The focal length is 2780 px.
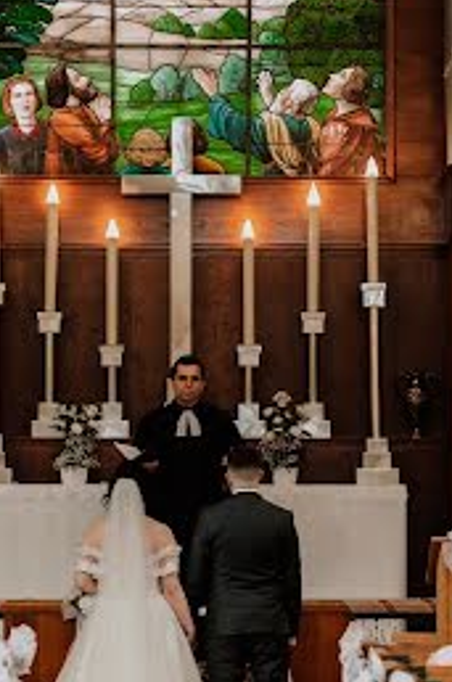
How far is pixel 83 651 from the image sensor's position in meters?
11.0

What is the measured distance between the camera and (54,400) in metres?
15.2

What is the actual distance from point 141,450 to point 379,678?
5.28 metres

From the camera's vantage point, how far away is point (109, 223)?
49.3 ft

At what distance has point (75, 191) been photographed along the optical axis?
15304 millimetres

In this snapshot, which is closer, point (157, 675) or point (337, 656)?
point (157, 675)

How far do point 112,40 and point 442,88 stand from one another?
187cm

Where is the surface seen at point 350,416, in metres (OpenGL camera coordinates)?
(0.68, -0.41, -15.35)

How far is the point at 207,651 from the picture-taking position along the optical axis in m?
11.5

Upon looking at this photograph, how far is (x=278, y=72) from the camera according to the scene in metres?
15.6

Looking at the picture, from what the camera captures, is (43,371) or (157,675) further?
(43,371)

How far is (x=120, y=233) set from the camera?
50.0 feet

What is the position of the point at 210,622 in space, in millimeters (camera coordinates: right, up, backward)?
(-65, -1143, -11407)

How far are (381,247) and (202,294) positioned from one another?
1.02m

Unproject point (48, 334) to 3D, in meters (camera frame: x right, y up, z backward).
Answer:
(-0.94, 0.04, -14.85)

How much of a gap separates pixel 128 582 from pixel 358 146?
5.01m

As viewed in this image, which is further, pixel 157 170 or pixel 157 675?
pixel 157 170

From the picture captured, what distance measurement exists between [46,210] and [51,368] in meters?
0.89

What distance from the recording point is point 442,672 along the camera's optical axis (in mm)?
8922

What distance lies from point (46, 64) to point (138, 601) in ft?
17.0

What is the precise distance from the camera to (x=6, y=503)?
14.3 meters
